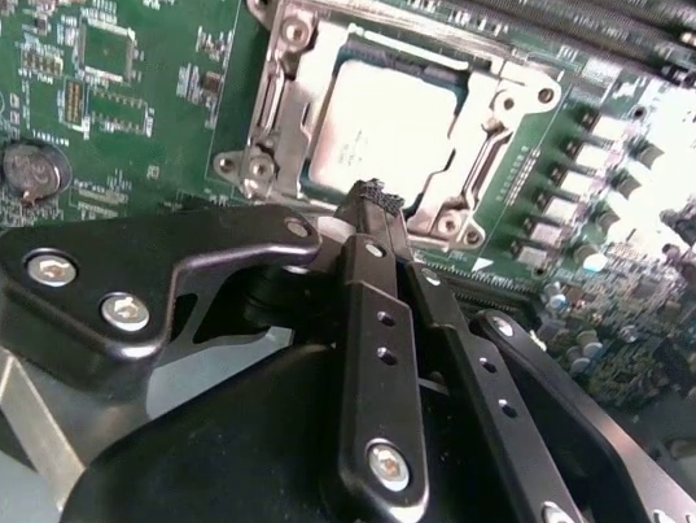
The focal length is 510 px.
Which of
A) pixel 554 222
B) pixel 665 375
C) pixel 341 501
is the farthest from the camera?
pixel 665 375

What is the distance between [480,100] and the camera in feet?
0.527

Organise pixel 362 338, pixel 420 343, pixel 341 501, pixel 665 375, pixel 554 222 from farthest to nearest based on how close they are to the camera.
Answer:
pixel 665 375 > pixel 554 222 > pixel 420 343 > pixel 362 338 > pixel 341 501

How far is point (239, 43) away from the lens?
158mm

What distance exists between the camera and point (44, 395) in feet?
0.216

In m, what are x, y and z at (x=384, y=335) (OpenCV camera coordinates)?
(0.006, 0.013, 0.089)

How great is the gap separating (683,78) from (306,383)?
14.7cm

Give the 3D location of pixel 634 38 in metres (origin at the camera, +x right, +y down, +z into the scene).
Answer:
(0.086, -0.067, 0.152)

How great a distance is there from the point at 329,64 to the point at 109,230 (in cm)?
9.6

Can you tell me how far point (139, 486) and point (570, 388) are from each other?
0.285 ft

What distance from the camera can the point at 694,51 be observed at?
0.492 ft

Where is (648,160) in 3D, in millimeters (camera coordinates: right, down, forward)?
(100, -34, 172)

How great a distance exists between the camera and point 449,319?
111mm

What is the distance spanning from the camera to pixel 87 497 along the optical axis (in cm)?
5.3

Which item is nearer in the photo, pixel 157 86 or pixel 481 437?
pixel 481 437

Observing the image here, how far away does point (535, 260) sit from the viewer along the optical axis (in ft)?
0.630

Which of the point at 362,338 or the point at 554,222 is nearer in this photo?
the point at 362,338

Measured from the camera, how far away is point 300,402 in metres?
0.077

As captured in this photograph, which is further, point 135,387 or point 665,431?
point 665,431

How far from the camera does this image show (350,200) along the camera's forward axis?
156mm

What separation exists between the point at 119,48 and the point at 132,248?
0.358 ft

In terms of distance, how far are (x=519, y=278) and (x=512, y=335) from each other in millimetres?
92
